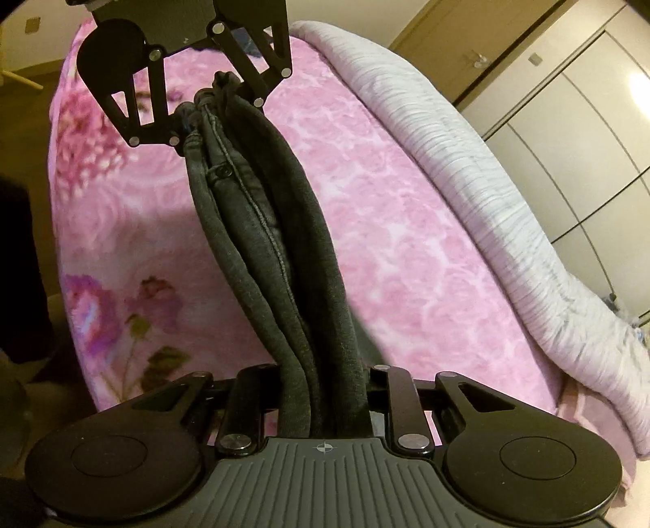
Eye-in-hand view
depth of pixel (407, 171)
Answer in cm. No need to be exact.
I'd say 59 cm.
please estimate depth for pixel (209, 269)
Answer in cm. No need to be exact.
Roughly 26 cm from the viewpoint.
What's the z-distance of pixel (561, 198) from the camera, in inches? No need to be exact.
Somewhere near 61 in.
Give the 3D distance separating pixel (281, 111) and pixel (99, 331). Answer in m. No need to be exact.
0.45 m or so.
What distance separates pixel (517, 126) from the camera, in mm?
1592 mm from the camera.
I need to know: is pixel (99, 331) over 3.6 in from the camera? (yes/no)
Yes
